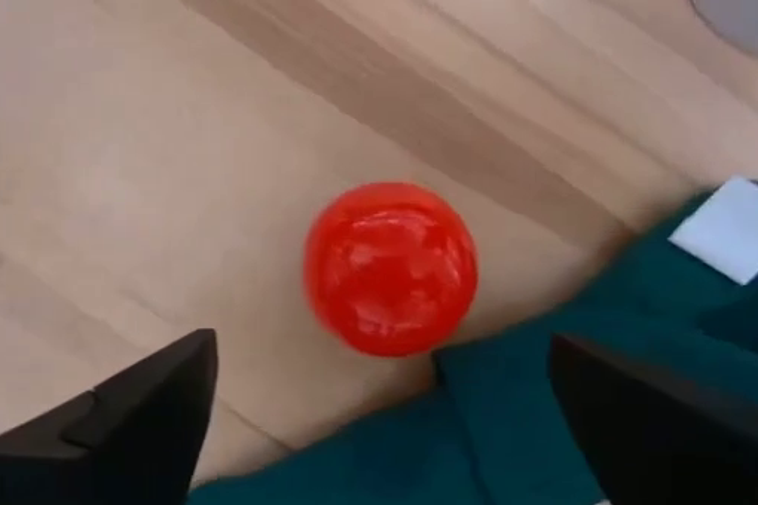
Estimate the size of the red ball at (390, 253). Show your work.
Physical span ≈ 5.3 cm
Endpoints: (390, 183), (390, 355)
Span in the image = 355 − 183 = 172 px
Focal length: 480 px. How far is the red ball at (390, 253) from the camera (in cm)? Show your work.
Distance from the camera = focal length × physical span ÷ span in the image = 480 × 5.3 ÷ 172 = 14.8 cm
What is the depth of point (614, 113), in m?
0.18
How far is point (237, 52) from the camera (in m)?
0.17
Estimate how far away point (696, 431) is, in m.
0.07
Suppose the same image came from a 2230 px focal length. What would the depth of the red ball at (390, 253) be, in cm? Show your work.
Distance from the camera = focal length × physical span ÷ span in the image = 2230 × 5.3 ÷ 172 = 68.7 cm
